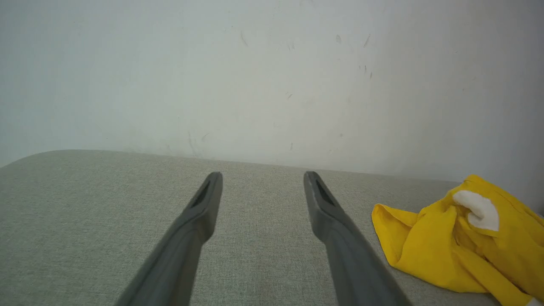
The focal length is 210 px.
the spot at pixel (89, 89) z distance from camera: 0.458 m
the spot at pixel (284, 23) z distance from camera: 0.423 m
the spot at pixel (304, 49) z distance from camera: 0.447 m
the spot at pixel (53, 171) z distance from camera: 0.314 m
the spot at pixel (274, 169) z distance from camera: 0.404 m
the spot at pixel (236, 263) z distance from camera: 0.207 m
